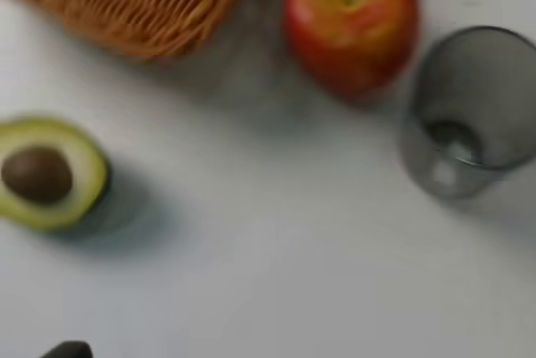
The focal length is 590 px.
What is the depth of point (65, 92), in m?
0.378
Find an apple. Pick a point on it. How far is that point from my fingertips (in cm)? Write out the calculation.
Where the fingertips would meet: pixel (334, 352), depth: about 12.0 cm
Apple: pixel (350, 20), depth: about 31.5 cm
Forward = object depth - fingertip depth = 31.5 - 12.0 = 19.5 cm
Right of the fingertips: about 1.6 cm
Down from the fingertips: about -12.6 cm
Total distance = sqrt(forward^2 + right^2 + down^2) = sqrt(19.5^2 + 1.6^2 + (-12.6)^2) = 23.3 cm
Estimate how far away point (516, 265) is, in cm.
35.2
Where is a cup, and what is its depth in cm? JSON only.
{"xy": [481, 108], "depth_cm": 35.0}
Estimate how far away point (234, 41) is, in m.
0.385
